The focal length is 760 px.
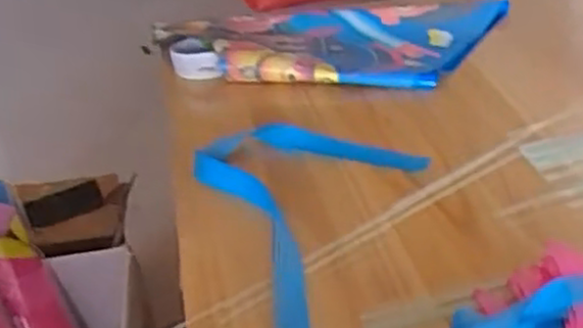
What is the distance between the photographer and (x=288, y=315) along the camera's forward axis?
601 millimetres

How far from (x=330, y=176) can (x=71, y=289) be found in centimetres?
30.8

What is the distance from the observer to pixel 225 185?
30.45 inches

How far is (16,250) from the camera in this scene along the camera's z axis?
0.825m

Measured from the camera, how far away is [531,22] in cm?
123.0

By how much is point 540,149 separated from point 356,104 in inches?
10.38

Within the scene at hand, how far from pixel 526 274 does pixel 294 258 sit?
20.3cm

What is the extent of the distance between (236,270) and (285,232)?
58mm

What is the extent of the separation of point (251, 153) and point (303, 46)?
26.3 cm

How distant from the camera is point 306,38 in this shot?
1.072 meters

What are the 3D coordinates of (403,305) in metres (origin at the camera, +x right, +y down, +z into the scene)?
(0.087, 0.110, 0.581)

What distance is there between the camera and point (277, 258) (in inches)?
26.14

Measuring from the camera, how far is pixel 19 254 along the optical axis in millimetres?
829

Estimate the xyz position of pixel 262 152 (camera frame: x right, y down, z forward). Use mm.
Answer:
(-29, -12, 836)

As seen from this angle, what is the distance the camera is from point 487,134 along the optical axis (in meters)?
0.854

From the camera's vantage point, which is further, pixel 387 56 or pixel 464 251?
pixel 387 56

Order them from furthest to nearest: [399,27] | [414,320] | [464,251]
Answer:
1. [399,27]
2. [464,251]
3. [414,320]

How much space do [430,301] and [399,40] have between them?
56.0cm

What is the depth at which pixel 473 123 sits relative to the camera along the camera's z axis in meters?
0.869

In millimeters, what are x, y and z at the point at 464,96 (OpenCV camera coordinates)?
(213, -84, 917)

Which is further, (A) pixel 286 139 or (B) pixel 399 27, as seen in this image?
(B) pixel 399 27

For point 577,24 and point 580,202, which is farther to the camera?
point 577,24

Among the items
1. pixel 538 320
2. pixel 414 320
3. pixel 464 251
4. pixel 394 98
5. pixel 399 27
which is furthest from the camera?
pixel 399 27
